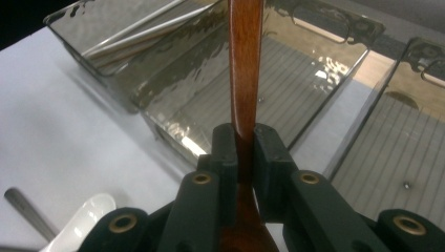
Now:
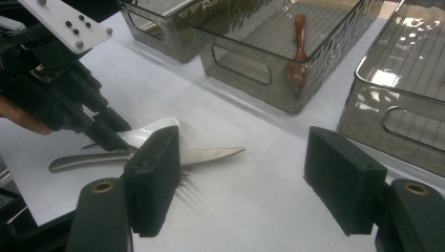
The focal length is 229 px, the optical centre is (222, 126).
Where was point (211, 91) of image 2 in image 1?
[158, 162]
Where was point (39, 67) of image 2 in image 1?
out of view
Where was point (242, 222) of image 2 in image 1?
out of view
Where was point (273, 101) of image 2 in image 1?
hidden
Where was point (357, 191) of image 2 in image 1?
on the gripper
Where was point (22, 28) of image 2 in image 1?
out of view
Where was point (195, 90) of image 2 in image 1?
[141, 158]
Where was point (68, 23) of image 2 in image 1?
out of view
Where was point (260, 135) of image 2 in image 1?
hidden
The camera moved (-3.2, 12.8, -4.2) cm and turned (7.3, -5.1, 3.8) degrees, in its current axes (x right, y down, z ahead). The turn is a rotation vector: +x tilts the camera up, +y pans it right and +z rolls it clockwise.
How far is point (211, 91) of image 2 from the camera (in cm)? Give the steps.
Same point in image 1: (158, 162)
Lens distortion: small
Without the rotation = (158, 162) rotated by (-7.3, 5.1, -3.8) degrees = (181, 195)
Shift in y = 195 − 91 = 104 px
Pixels from centre = 195 − 126 = 69 px
Depth = (focal length × move down − pixels from centre × move ahead) / shift = (229 × 12.8 − 69 × (-4.2)) / 104 = (2931.2 − (-289.8)) / 104 = 3221 / 104 = 31.0 cm
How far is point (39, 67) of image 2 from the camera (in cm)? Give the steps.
Same point in image 1: out of view, so can't triangulate
Depth ≈ 20.2 cm
